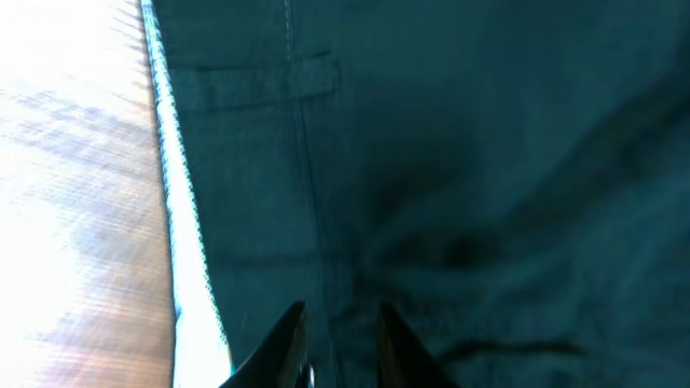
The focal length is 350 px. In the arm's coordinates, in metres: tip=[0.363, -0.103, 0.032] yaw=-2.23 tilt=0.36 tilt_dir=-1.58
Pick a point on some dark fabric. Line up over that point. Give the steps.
Dark fabric: at (437, 143)
Spot straight below the gripper: (311, 254)
Offset right in the image ≈ 0.050 m
Offset up in the image ≈ 0.042 m
Image right, in the arm's axes = (cos(yaw), sin(yaw)) = (cos(-2.23), sin(-2.23)) = (-0.612, -0.790)
Image up, in the arm's axes = (-sin(yaw), cos(yaw)) = (0.790, -0.612)
Move = offset right · image right + offset up · image up = 0.050 · (-0.612, -0.790) + 0.042 · (0.790, -0.612) = (0.003, -0.065) m
Target = tip + move = (0.363, -0.103) + (0.003, -0.065) = (0.366, -0.168) m
Length of the move = √(0.003² + (-0.065)²) = 0.065 m
Lined up before the move (within 0.02 m)? 0.065 ≥ 0.02, so no
